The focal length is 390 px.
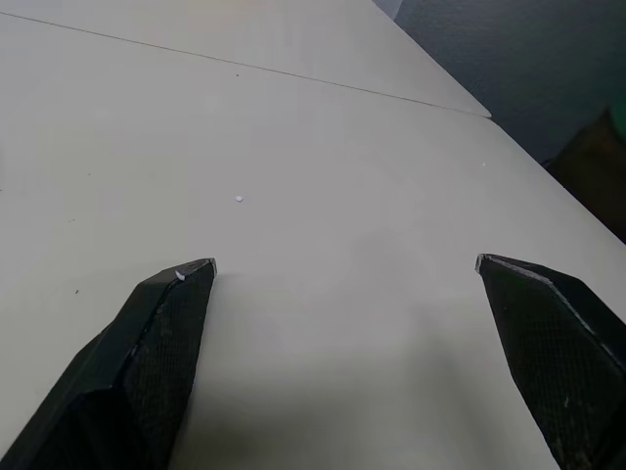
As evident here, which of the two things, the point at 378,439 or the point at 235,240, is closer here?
the point at 378,439

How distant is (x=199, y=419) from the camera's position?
0.085m

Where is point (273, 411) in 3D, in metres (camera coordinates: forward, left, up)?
(0.092, 0.008, -0.042)

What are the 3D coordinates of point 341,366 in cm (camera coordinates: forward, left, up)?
(10.7, -0.9, -3.6)

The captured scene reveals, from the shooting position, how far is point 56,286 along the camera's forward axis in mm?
96

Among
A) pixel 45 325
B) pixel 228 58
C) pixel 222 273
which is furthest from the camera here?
pixel 228 58

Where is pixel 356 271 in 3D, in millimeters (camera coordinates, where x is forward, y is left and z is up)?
(135, -17, -13)

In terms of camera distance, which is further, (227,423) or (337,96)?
(337,96)

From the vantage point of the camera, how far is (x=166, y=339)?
0.235 feet

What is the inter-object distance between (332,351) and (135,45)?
192 mm

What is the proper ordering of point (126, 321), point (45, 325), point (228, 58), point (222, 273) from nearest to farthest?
point (126, 321) → point (45, 325) → point (222, 273) → point (228, 58)

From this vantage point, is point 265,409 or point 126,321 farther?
point 265,409

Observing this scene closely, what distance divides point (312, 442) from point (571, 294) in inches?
2.52

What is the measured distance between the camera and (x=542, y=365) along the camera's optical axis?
0.244 feet

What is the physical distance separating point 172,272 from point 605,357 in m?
0.079

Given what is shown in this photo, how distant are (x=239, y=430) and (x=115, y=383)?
3.8 centimetres

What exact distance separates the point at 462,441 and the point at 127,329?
89 mm

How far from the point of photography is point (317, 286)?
4.85 inches

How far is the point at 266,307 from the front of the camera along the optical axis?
0.364ft

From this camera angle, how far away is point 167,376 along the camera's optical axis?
7.1 cm

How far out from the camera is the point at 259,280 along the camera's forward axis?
11.7cm

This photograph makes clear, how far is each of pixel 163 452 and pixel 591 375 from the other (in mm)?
75

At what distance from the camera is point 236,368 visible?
0.313 feet
